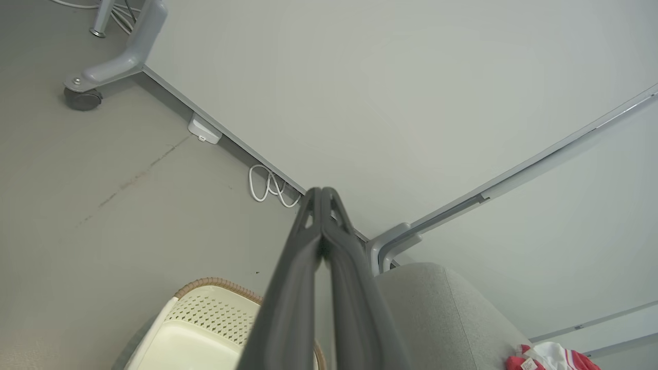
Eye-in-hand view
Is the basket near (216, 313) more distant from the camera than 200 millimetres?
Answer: Yep.
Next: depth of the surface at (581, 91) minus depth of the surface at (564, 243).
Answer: Roughly -290 millimetres.
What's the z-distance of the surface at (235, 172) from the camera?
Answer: Roughly 773 millimetres.
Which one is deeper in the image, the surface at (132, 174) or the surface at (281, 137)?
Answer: The surface at (281, 137).
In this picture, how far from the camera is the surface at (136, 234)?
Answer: Roughly 482 millimetres.
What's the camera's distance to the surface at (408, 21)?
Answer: Roughly 551 millimetres.
